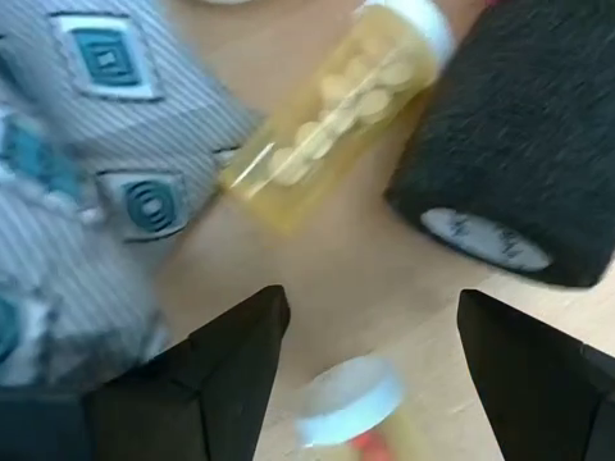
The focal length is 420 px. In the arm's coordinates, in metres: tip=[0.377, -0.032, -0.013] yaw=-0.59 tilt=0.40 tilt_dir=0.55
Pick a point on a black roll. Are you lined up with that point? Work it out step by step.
Black roll: pixel (549, 135)
Spot straight below the gripper: (365, 307)
Error right in the image ~ 0.028 m
Error up in the image ~ 0.038 m
Image right, in the arm's axes = (cos(yaw), sin(yaw)) = (cos(-0.59), sin(-0.59)) = (0.831, -0.556)
Image up, in the arm's axes = (-sin(yaw), cos(yaw)) = (0.556, 0.831)
Move = error right * image right + error up * image up = 0.028 * (0.831, -0.556) + 0.038 * (0.556, 0.831) = (0.044, 0.016) m
Target = tip + move = (0.377, -0.032) + (0.044, 0.016) = (0.421, -0.016) m
Distance to move = sqrt(0.044**2 + 0.016**2) = 0.047 m
Lined up (within 0.02 m)? 0.047 >= 0.02, so no
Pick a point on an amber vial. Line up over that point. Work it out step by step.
Amber vial: pixel (344, 109)
Spot straight below the gripper: (365, 307)
Error right in the image ~ -0.009 m
Error up in the image ~ 0.047 m
Image right, in the arm's axes = (cos(yaw), sin(yaw)) = (cos(-0.59), sin(-0.59)) = (0.831, -0.556)
Image up, in the arm's axes = (-sin(yaw), cos(yaw)) = (0.556, 0.831)
Move = error right * image right + error up * image up = -0.009 * (0.831, -0.556) + 0.047 * (0.556, 0.831) = (0.019, 0.044) m
Target = tip + move = (0.377, -0.032) + (0.019, 0.044) = (0.396, 0.012) m
Distance to move = sqrt(0.019**2 + 0.044**2) = 0.048 m
Lined up to begin with (within 0.02 m)? 0.048 >= 0.02, so no
